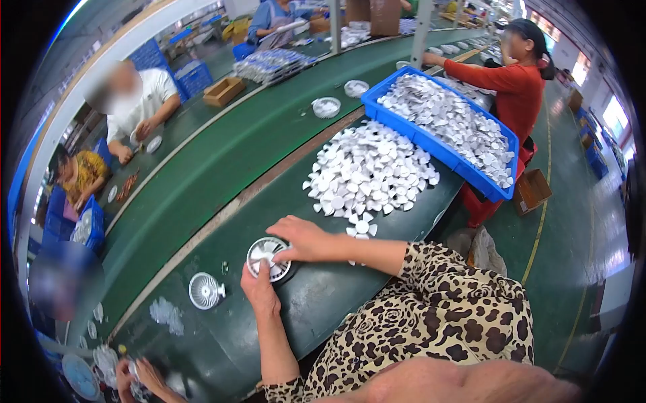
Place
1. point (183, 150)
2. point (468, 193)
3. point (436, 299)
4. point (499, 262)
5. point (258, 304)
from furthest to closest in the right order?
point (468, 193) → point (499, 262) → point (183, 150) → point (258, 304) → point (436, 299)

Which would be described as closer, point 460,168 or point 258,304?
point 258,304

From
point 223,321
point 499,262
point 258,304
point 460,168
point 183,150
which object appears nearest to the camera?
point 258,304

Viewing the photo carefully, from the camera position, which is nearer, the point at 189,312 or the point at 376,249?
the point at 376,249

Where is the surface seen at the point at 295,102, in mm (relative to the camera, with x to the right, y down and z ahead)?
(-114, -387, 708)

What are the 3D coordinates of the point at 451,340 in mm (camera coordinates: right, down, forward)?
(135, 146, 155)

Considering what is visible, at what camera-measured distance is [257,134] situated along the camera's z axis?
64.7cm

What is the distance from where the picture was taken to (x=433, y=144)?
544 millimetres

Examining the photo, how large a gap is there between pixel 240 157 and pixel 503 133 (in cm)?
95.1

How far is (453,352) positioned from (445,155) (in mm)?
545

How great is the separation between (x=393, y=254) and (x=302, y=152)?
394 mm

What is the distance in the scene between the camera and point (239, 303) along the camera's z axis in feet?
1.390

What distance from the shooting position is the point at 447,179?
1.760 feet

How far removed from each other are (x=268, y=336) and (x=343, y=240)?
240mm

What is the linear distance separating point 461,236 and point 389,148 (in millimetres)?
787

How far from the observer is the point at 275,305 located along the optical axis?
36.4 centimetres

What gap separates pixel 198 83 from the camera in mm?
1899

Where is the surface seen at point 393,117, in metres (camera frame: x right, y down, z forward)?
(0.209, -0.271, 0.577)

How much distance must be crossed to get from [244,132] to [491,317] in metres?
0.782

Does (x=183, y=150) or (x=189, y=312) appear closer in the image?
(x=189, y=312)

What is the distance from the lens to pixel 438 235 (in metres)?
1.170

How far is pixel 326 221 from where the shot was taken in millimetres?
507

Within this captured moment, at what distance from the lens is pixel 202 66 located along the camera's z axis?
5.866ft
